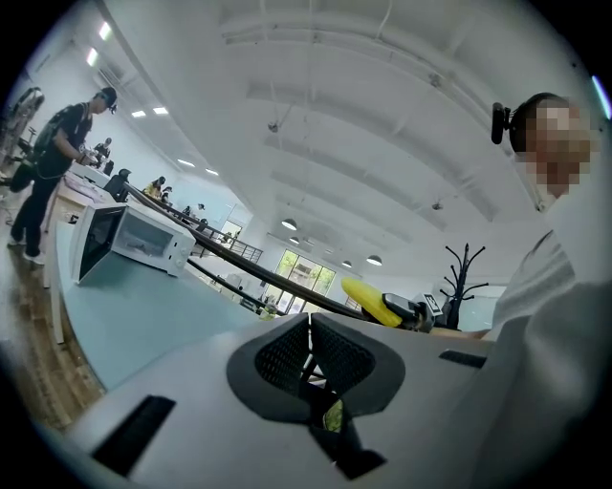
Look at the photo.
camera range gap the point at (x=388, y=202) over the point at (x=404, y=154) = 1.35 meters
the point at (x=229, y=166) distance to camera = 2.92 meters
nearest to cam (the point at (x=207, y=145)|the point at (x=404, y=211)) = The point at (x=207, y=145)
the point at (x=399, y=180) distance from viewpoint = 2.77 meters
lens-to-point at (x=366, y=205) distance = 4.01 meters
